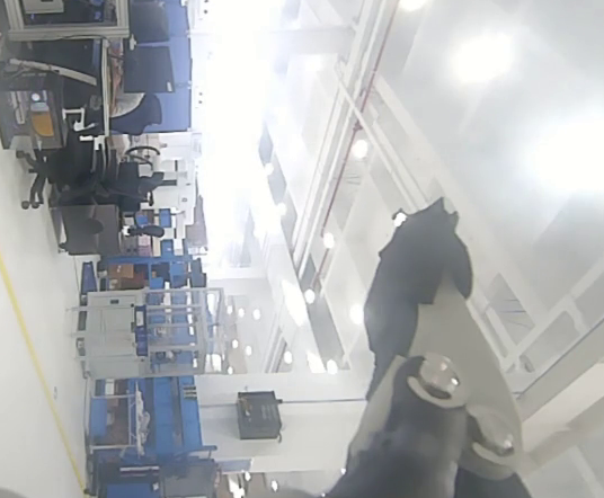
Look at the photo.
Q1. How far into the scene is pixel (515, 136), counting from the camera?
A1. 5.68 m.

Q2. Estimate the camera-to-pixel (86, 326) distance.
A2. 5.50 m.

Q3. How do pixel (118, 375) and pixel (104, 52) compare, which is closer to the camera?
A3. Pixel (104, 52).

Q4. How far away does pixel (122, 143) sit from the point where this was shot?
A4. 4.16 m.

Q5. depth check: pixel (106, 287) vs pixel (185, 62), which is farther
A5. Pixel (106, 287).

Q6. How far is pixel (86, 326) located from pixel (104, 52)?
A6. 3.56 m.

